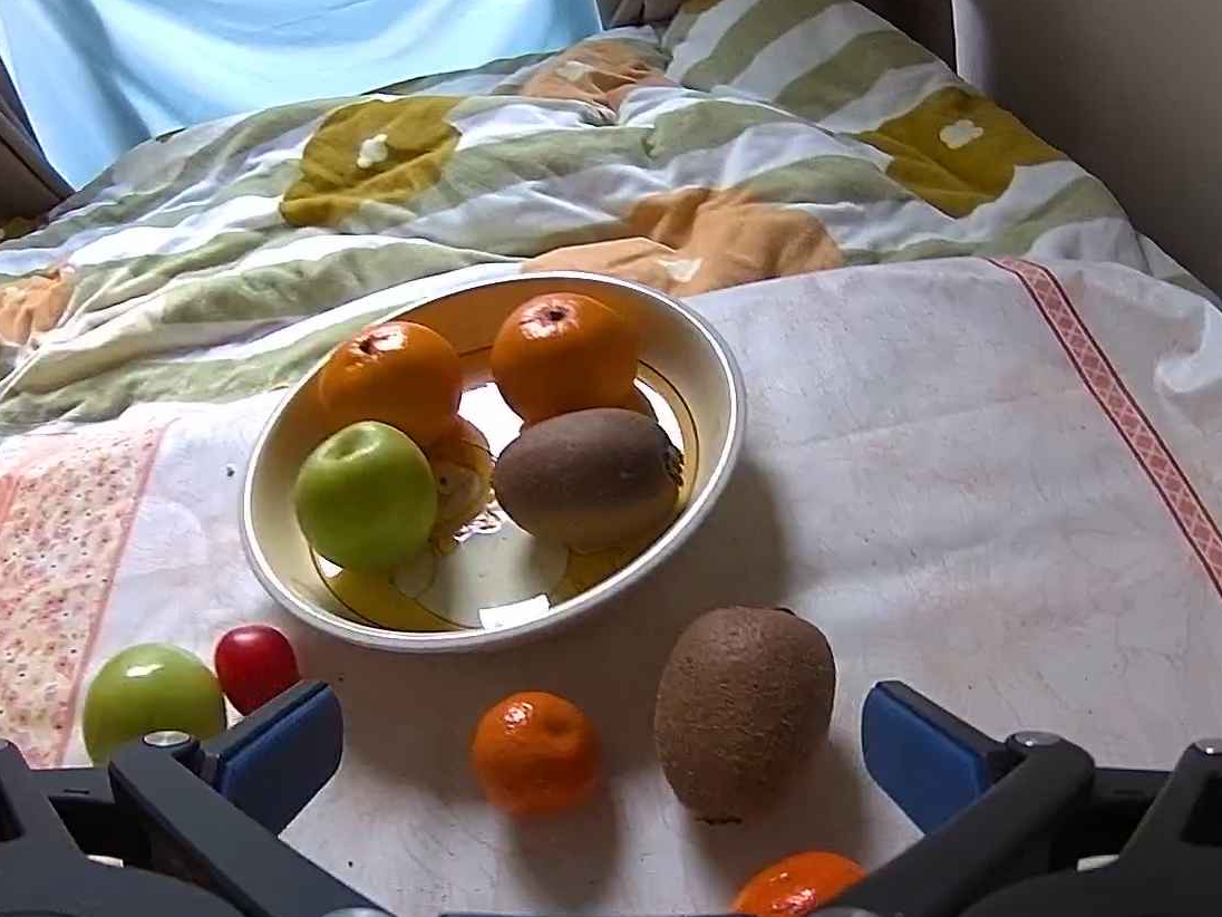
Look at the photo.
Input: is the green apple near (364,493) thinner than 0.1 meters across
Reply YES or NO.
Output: YES
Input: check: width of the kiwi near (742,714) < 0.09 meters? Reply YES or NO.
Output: YES
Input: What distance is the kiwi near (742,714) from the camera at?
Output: 0.214 meters
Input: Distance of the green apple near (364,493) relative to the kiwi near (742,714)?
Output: 0.148 meters
